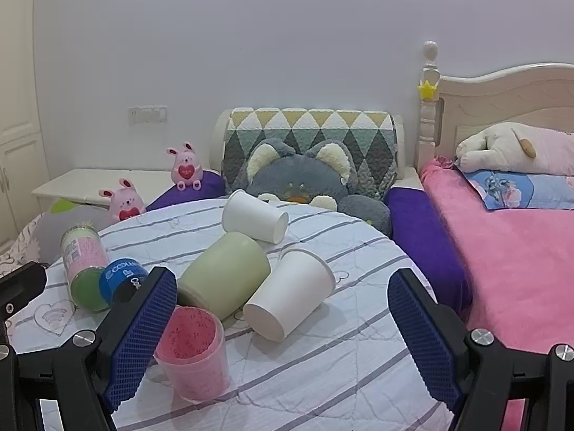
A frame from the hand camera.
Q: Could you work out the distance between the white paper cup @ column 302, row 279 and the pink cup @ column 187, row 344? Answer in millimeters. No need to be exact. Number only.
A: 131
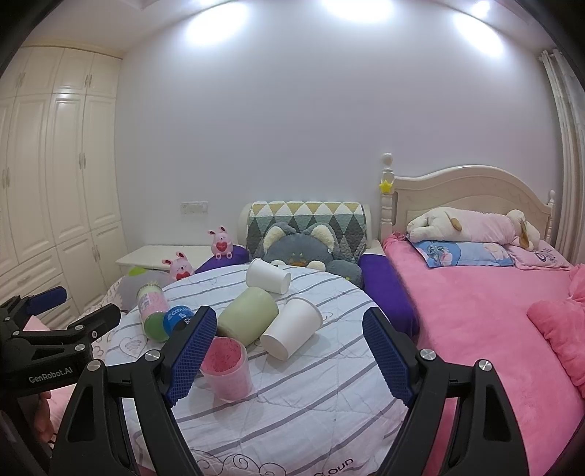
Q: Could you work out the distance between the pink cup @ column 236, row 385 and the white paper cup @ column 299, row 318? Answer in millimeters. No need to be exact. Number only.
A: 140
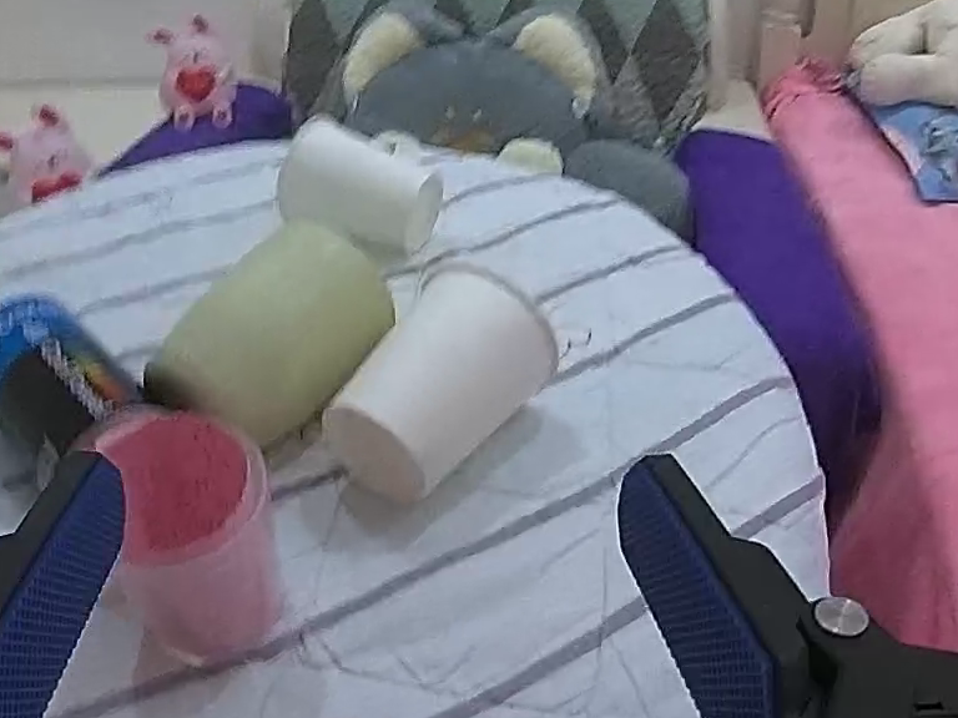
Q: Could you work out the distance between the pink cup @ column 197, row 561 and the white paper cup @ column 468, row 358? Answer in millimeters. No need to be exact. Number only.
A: 135
